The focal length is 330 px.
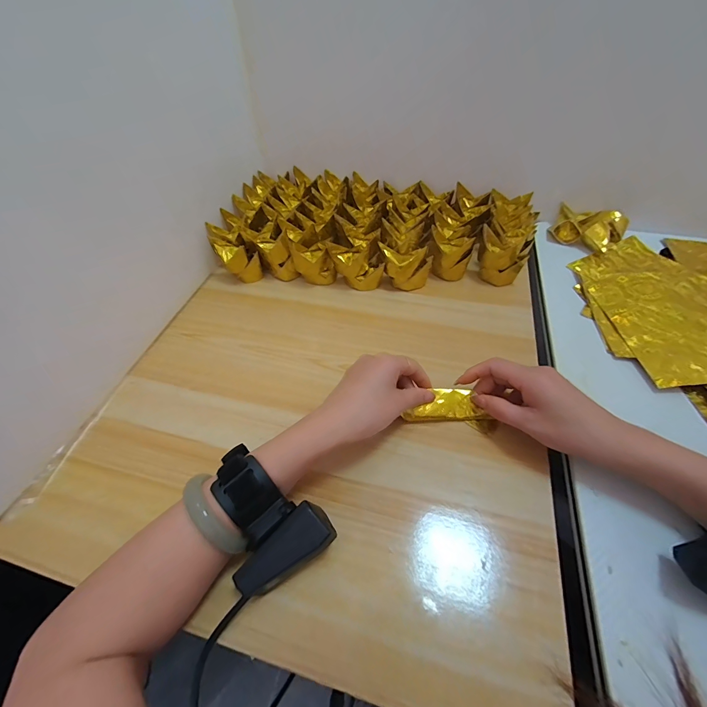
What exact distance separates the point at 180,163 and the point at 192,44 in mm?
150

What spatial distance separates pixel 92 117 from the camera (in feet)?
1.385

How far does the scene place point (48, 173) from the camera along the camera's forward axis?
1.290ft

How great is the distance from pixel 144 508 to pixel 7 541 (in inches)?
4.35

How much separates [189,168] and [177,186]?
0.034 meters

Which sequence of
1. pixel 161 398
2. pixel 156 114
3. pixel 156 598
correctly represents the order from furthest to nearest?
pixel 156 114 > pixel 161 398 > pixel 156 598

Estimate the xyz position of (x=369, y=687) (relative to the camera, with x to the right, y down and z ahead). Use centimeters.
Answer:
(1.1, 21.4, 21.2)

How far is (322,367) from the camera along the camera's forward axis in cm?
38.2

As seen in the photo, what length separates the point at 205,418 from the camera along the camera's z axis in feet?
1.125

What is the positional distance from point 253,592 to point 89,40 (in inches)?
24.76

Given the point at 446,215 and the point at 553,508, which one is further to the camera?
the point at 446,215

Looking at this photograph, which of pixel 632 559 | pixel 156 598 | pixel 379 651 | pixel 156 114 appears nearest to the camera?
pixel 156 598

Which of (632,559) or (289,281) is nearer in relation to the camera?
(632,559)

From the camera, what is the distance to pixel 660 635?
0.217 m

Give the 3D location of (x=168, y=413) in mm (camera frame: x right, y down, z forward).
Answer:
(-195, 63, 348)

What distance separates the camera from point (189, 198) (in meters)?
0.498

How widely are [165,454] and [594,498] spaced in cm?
38.3

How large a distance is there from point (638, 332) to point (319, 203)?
45.6cm

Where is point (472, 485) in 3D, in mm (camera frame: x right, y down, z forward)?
(105, 116, 291)

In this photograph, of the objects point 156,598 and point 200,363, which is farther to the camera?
point 200,363

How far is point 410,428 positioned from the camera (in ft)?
1.073

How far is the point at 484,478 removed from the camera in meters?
0.294

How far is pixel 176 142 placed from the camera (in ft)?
1.575
